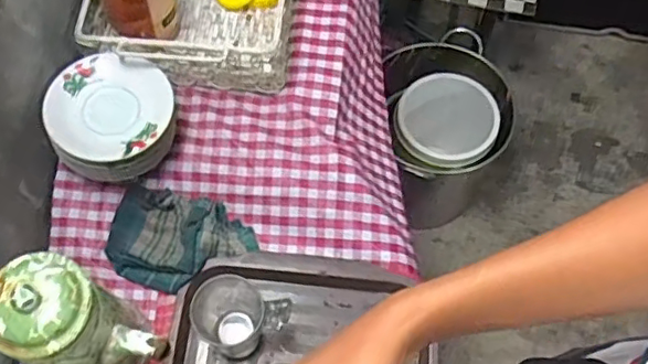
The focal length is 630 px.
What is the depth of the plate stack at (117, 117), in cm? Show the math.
Edges: (41, 117), (176, 117)
Actual size ≈ 16.6 cm
Apparent size = 176 − 41 = 135 px
Depth = focal length × actual size ÷ apparent size = 630 × 16.6 ÷ 135 = 77.5 cm
